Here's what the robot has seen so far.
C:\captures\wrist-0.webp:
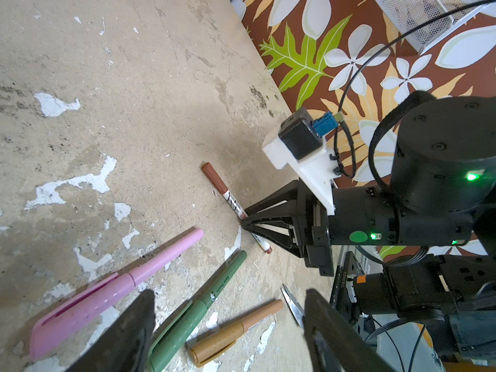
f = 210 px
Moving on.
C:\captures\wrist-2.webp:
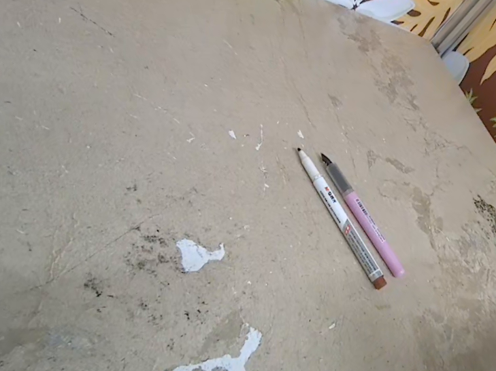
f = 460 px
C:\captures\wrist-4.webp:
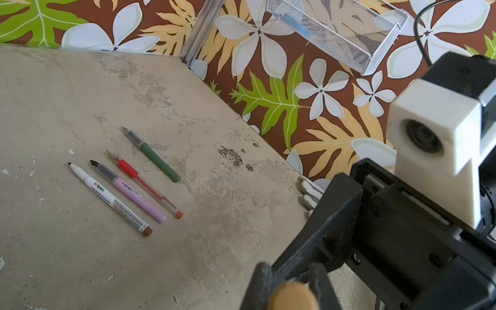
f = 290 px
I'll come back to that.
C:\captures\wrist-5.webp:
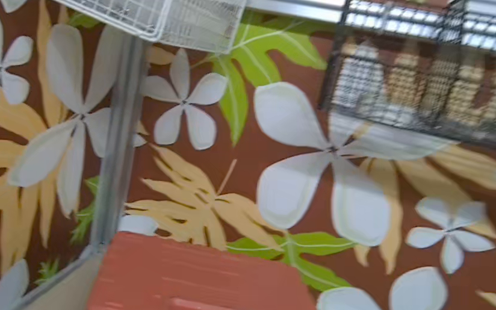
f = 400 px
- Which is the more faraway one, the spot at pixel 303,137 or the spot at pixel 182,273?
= spot at pixel 303,137
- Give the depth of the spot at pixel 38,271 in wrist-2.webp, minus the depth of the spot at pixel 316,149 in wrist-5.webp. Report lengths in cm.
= -34.4
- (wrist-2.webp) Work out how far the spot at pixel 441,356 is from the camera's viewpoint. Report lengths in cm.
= 34.0
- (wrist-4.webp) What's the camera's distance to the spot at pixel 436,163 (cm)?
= 12.2
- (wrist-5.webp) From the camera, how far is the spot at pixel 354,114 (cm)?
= 46.4
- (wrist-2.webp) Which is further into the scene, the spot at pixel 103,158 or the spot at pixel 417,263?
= spot at pixel 417,263
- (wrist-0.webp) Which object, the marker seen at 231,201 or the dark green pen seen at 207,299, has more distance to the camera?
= marker
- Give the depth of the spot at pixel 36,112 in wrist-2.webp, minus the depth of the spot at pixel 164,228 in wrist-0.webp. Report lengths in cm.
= 12.1
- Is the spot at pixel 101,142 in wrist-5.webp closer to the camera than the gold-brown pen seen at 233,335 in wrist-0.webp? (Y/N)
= N.
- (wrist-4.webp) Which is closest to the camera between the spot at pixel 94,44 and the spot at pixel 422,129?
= spot at pixel 422,129
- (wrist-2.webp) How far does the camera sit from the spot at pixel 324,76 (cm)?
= 49.9
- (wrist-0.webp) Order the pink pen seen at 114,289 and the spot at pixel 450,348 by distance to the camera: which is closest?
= pink pen seen at 114,289
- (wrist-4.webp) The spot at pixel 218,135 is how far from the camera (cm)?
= 64.1
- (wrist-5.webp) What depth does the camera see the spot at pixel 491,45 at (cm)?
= 52.3
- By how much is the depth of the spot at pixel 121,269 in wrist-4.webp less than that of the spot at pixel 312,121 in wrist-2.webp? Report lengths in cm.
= 9.2
